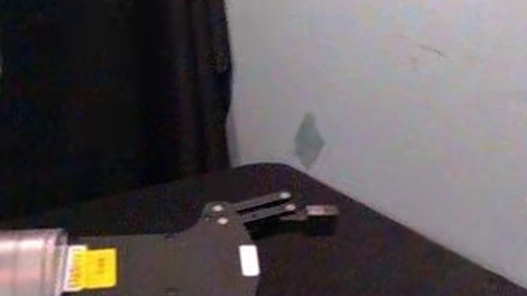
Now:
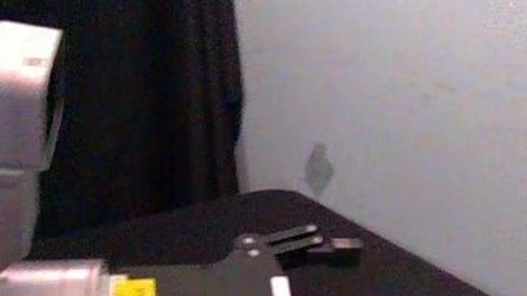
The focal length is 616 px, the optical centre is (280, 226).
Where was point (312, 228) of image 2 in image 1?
[285, 195]
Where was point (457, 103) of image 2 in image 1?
[445, 67]
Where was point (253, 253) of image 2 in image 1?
[222, 221]
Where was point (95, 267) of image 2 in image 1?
[52, 236]
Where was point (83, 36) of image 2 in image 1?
[65, 8]
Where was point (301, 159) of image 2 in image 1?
[291, 131]
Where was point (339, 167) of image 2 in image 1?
[328, 138]
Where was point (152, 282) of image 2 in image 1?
[113, 252]
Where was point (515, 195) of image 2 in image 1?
[505, 162]
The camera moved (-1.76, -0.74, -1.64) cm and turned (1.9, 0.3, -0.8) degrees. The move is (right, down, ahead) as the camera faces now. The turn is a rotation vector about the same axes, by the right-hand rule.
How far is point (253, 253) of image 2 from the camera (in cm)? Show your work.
In image 1: (222, 221)
Lens distortion: small
Without the rotation = (222, 221) rotated by (-1.9, -0.3, 0.8) degrees = (219, 241)
Parallax in x = 219 - 253 = -34 px
Pixels from centre = 219 - 280 = -61 px
Depth = (focal length · move right - pixels from centre · move ahead) / parallax = (616 · (-1.76) - (-61) · (-1.64)) / (-34) = (-1084.16 - 100.04) / (-34) = -1184.2 / (-34) = 34.8 cm
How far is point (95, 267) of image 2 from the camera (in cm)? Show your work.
In image 1: (52, 236)
Lens distortion: small
Without the rotation = (52, 236) rotated by (-1.9, -0.3, 0.8) degrees = (48, 253)
Parallax in x = 48 - 95 = -47 px
Pixels from centre = 48 - 280 = -232 px
Depth = (focal length · move right - pixels from centre · move ahead) / parallax = (616 · (-1.76) - (-232) · (-1.64)) / (-47) = (-1084.16 - 380.48) / (-47) = -1464.64 / (-47) = 31.2 cm
